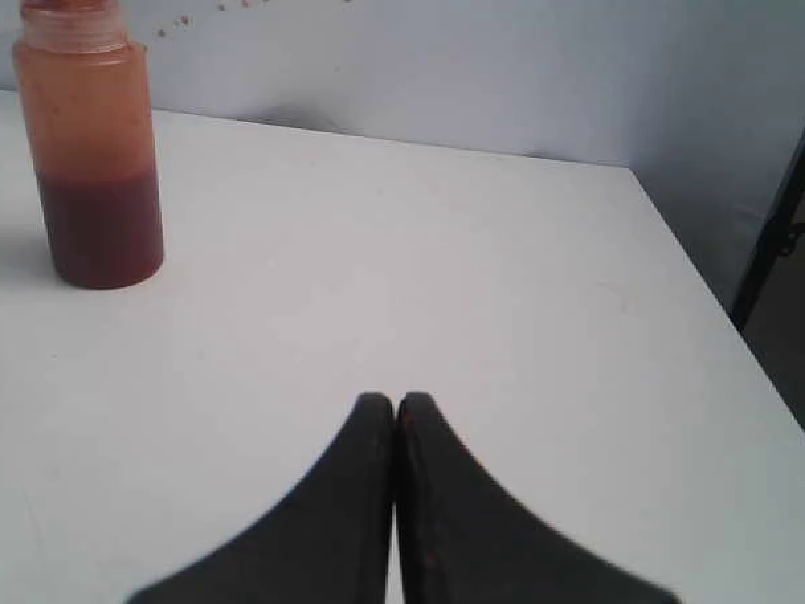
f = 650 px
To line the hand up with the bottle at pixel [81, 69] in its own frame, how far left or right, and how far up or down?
left by 16.2 cm; up by 6.2 cm
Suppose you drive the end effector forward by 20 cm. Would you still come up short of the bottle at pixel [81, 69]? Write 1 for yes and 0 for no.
1
